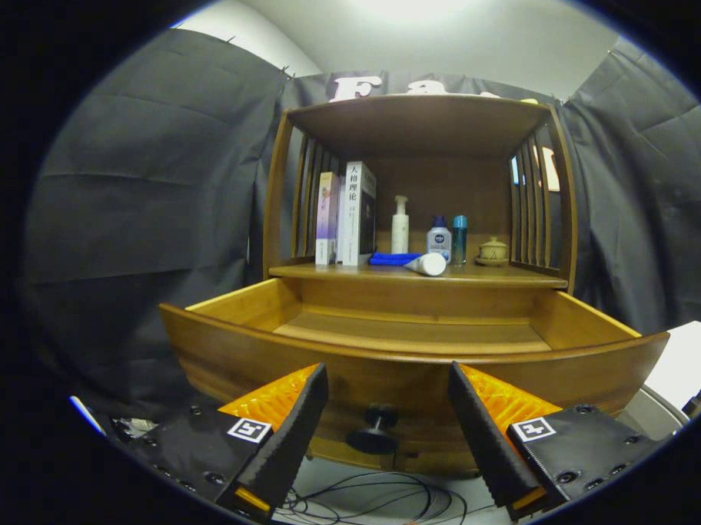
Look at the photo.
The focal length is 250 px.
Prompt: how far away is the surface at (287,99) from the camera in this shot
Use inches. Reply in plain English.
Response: Relative to the camera, the surface at (287,99) sits at a depth of 43.6 inches.

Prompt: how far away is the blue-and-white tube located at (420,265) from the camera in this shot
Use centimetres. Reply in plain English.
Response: Looking through the camera, the blue-and-white tube located at (420,265) is about 38.9 centimetres away.

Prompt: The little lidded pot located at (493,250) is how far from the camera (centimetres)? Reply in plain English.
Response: From the viewpoint of this photo, the little lidded pot located at (493,250) is 56.0 centimetres away.

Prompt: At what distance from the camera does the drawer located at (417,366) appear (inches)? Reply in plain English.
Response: From the lens, the drawer located at (417,366) is about 5.4 inches away.

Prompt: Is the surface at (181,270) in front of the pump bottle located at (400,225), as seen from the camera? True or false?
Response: False.

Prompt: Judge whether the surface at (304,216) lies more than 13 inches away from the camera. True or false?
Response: True.

